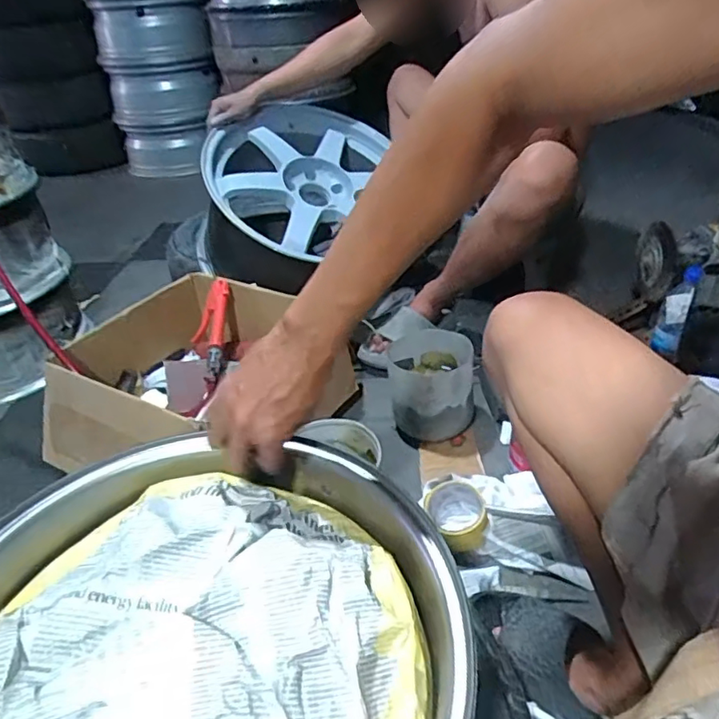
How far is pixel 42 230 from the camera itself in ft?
3.948

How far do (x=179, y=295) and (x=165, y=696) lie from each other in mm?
881

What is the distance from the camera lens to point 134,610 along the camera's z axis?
417 millimetres

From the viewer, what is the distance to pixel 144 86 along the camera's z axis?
95.63 inches

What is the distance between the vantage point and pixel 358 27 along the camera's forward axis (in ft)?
3.944

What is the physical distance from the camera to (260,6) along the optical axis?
192.0 cm

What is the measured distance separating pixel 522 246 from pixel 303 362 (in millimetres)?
618

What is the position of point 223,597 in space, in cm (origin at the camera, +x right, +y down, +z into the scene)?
(-9.5, 16.7, 39.2)

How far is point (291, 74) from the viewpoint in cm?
122.1

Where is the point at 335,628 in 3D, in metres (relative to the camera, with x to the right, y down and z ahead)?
(-0.016, 0.188, 0.390)

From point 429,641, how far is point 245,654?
0.149 metres

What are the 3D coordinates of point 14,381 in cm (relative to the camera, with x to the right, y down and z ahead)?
(-73.2, 4.7, 118.9)

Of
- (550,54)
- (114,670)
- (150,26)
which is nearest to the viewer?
(550,54)

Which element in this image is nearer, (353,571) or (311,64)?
(353,571)

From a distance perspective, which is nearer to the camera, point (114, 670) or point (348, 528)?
point (114, 670)

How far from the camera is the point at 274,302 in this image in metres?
1.082

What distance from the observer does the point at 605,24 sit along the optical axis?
28.2 cm

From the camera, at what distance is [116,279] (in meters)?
1.609

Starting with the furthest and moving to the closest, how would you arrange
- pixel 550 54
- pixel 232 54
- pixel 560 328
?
pixel 232 54 → pixel 560 328 → pixel 550 54

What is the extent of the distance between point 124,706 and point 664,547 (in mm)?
394

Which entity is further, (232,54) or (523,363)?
(232,54)

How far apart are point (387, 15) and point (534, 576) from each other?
1.137 metres

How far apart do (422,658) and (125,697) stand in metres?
0.200
